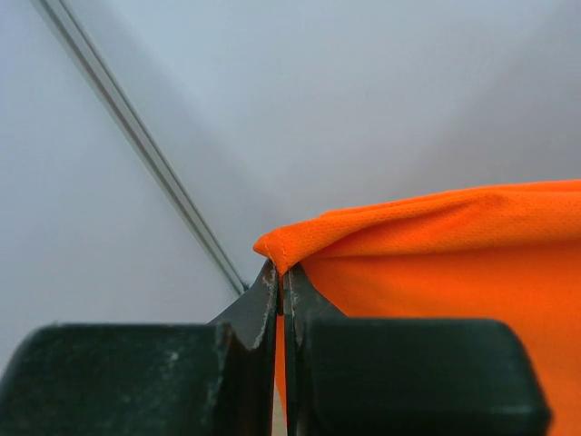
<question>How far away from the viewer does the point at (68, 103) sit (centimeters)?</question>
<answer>49.4 cm</answer>
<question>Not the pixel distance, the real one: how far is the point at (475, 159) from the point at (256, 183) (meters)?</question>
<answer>0.424 m</answer>
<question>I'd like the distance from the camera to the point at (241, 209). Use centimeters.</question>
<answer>74.6 cm</answer>
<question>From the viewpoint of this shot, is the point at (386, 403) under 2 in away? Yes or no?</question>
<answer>yes</answer>
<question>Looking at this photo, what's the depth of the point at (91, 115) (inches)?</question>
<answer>20.9 in</answer>
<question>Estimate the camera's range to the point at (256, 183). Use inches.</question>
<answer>27.6 in</answer>
